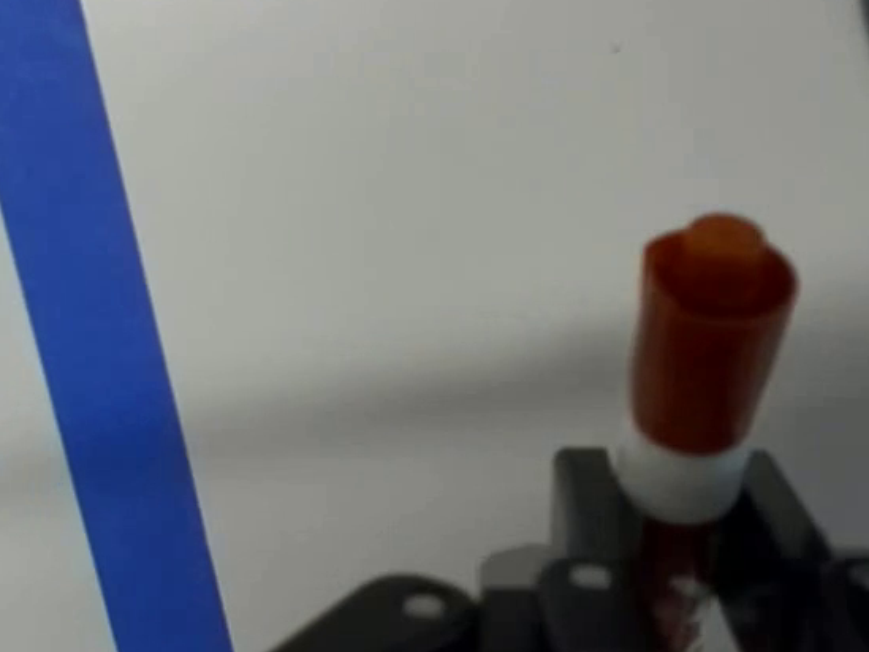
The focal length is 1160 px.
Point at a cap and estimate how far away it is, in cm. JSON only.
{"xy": [714, 355], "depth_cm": 12.8}
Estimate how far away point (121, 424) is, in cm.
22.7
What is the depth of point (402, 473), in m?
0.234
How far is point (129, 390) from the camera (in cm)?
22.5
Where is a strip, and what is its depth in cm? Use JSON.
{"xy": [60, 220], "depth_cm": 21.6}
